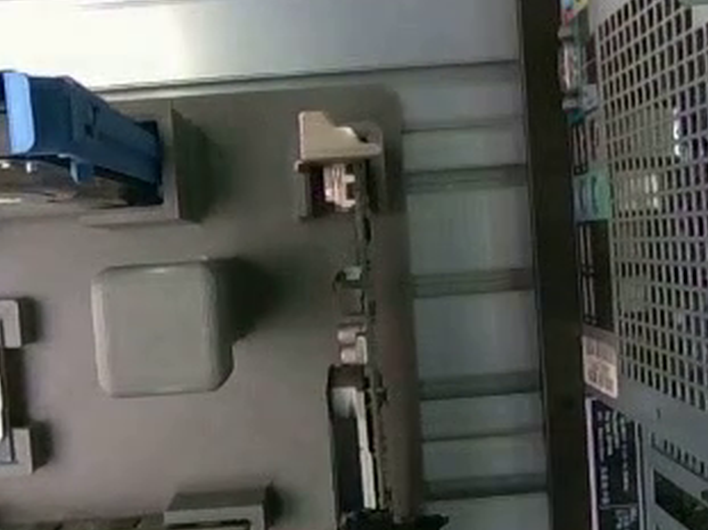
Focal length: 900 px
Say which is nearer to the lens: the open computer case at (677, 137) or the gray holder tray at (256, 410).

The open computer case.

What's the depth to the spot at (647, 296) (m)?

Roughly 0.258 metres.

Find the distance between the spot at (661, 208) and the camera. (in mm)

The spot at (661, 208) sits about 243 millimetres away.

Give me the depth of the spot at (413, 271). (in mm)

The spot at (413, 271) sits about 342 millimetres away.

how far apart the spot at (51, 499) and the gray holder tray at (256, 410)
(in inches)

I'd say 3.3 inches.

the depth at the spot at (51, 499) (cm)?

About 33.6 centimetres from the camera.

